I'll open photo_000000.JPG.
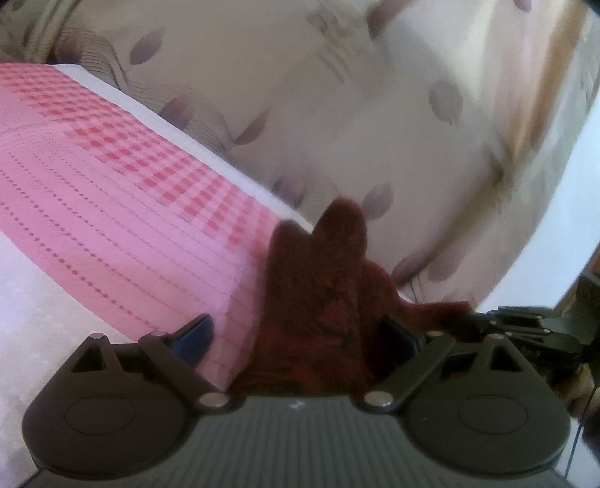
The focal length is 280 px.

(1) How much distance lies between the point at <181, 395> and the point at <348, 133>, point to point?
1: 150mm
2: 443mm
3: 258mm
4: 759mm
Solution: 2
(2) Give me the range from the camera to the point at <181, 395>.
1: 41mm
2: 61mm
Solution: 2
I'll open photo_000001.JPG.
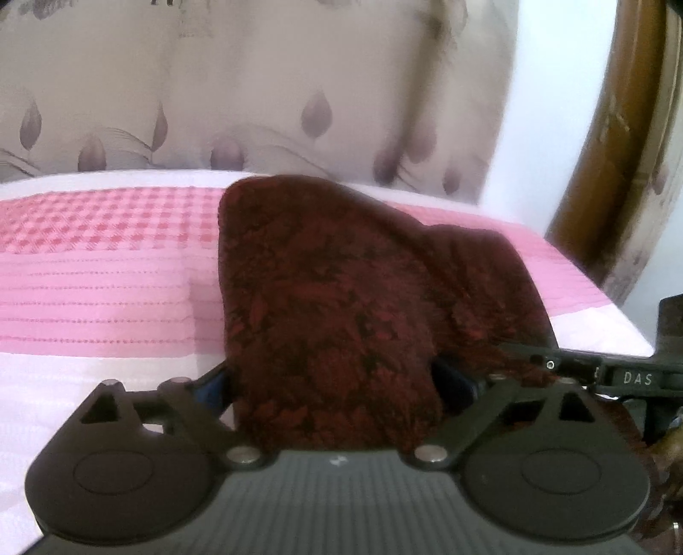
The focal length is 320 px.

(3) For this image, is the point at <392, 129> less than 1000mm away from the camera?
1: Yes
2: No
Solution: 1
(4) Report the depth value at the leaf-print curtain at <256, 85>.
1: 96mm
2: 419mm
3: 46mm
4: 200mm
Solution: 2
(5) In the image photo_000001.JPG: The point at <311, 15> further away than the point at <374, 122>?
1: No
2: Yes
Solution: 1
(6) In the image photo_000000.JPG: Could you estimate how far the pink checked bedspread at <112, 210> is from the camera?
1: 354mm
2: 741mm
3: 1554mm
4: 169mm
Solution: 4
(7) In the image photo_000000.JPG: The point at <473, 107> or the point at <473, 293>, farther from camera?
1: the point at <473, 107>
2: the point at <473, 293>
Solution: 2
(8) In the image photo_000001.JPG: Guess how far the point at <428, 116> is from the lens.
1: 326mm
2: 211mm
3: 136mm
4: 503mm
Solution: 4
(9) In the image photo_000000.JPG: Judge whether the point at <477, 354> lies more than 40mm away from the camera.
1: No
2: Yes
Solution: 2
